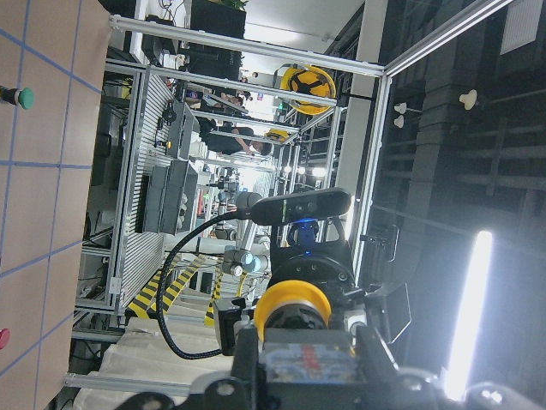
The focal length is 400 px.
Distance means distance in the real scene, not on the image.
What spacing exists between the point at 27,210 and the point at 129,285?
1.243 meters

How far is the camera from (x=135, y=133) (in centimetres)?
181.6

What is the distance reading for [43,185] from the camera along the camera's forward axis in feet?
3.180

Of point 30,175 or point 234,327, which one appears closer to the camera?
point 234,327

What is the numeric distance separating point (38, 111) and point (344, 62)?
90.3 cm

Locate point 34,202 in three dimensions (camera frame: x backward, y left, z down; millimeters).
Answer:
(-938, 562, -5)

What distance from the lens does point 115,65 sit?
5.928 feet

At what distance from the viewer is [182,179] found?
6.926 feet

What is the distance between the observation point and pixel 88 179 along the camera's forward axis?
1261 mm

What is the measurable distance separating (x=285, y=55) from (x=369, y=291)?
47.28 inches

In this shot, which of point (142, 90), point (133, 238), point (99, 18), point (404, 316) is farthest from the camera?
point (133, 238)

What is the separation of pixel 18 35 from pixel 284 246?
770 mm

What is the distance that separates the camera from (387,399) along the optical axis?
10.5cm

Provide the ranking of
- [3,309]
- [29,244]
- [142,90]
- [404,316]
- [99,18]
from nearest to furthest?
[404,316] → [3,309] → [29,244] → [99,18] → [142,90]

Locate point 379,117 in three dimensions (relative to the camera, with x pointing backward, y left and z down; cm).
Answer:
(-133.9, -35.8, -29.6)

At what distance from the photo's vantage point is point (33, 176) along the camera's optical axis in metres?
0.916

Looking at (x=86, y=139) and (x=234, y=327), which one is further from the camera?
(x=86, y=139)

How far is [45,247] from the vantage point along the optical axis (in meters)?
1.034

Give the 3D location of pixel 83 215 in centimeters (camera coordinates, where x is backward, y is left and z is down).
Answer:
(-126.5, 60.1, 3.4)

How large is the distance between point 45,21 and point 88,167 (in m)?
0.479

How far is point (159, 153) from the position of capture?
7.360 ft

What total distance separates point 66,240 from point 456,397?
1.242m

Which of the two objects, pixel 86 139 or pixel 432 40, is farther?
pixel 86 139
